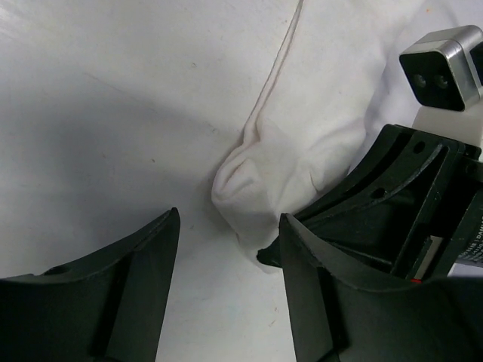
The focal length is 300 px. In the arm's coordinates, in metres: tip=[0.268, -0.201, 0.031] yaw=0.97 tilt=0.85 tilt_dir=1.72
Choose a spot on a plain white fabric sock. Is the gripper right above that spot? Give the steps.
Plain white fabric sock: at (304, 135)
Spot straight below the gripper: (203, 203)
Offset right in the image ~ 0.071 m
Offset up in the image ~ 0.031 m
Image right, in the arm's axes = (cos(yaw), sin(yaw)) = (cos(0.97), sin(0.97)) = (0.565, 0.825)
Image up, in the arm's axes = (-sin(yaw), cos(yaw)) = (-0.825, 0.565)
Move = offset right * image right + offset up * image up = 0.071 * (0.565, 0.825) + 0.031 * (-0.825, 0.565) = (0.015, 0.076) m
Target = tip + move = (0.268, -0.201) + (0.015, 0.076) = (0.283, -0.125) m
Distance to move = sqrt(0.015**2 + 0.076**2) = 0.077 m
Lined up (within 0.02 m)? 0.077 >= 0.02, so no
